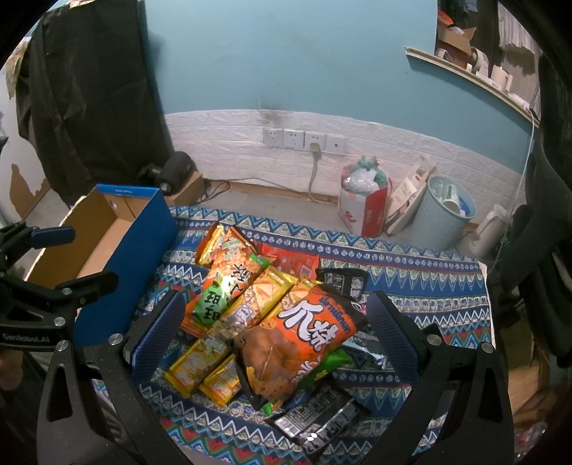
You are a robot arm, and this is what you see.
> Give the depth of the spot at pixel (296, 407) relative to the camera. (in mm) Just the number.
201
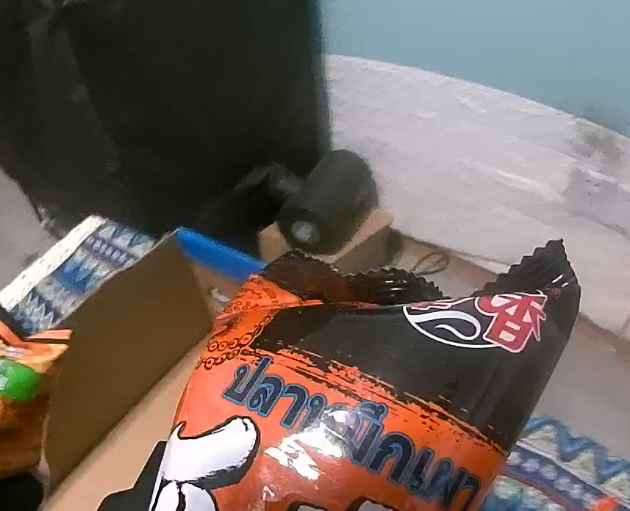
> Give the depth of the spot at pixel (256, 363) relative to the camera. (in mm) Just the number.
82
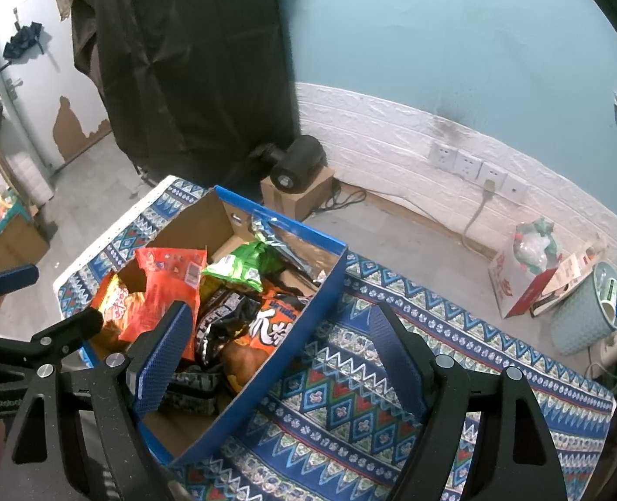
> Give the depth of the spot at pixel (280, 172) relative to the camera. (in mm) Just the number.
868
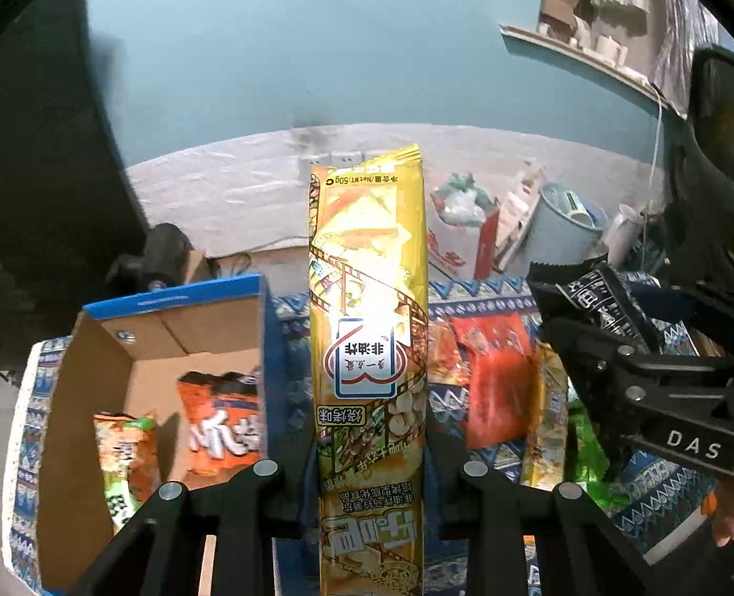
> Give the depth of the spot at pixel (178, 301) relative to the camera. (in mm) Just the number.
274
